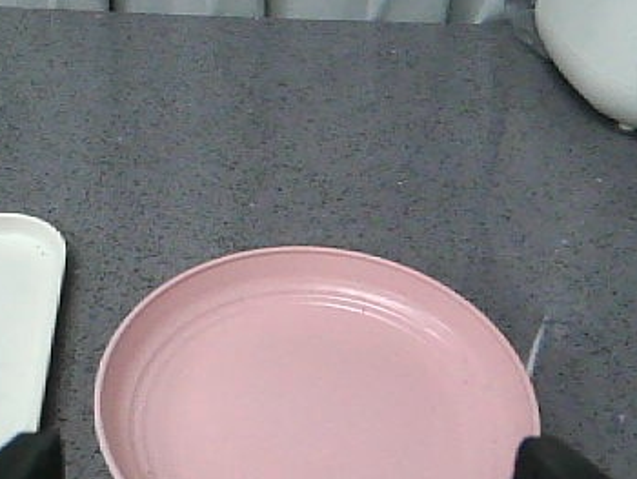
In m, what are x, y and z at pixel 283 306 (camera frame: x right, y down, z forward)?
(-0.018, 0.036, 0.471)

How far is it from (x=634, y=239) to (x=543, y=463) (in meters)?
0.485

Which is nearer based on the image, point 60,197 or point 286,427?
point 286,427

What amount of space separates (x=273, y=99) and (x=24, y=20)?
0.735 ft

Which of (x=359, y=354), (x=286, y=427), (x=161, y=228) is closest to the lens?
(x=286, y=427)

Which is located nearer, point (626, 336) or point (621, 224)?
point (626, 336)

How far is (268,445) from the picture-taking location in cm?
40.5

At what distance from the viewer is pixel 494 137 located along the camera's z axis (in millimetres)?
644

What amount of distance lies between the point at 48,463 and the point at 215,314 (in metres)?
0.354

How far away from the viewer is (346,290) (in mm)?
478

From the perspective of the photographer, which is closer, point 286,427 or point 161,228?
point 286,427

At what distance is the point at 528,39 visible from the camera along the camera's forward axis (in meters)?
0.757

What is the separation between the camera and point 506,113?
67.2cm

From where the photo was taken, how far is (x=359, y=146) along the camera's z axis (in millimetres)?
621

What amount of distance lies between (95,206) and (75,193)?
0.018 m

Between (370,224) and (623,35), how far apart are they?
8.61 inches

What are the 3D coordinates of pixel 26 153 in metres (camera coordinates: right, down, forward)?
(-0.187, -0.055, 0.581)

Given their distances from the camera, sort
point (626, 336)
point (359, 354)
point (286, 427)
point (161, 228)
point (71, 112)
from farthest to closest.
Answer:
point (71, 112)
point (161, 228)
point (626, 336)
point (359, 354)
point (286, 427)

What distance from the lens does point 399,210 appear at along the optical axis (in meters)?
0.566

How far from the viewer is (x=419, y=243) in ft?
1.773

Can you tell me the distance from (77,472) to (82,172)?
235 mm

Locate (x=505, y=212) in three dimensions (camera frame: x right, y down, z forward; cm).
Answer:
(11.7, -1.7, 57.4)

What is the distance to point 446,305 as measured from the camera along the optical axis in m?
0.462
